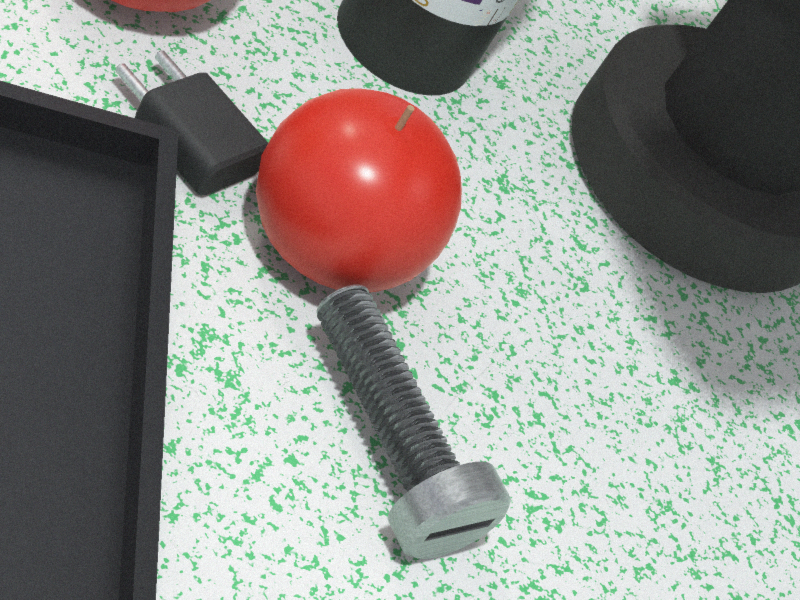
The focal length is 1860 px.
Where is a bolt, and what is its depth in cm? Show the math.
Location: (411, 435)
Opposite edges: (339, 289), (467, 544)
Apparent size = √((467 − 339)² + (544 − 289)²) = 285 px
True size ≈ 9.4 cm
Depth = focal length × true size ÷ apparent size = 1860 × 9.4 ÷ 285 = 61.3 cm
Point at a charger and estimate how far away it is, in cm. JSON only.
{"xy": [201, 125], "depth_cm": 65.2}
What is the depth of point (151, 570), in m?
0.531
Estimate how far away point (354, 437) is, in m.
0.617
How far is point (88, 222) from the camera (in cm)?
62.1
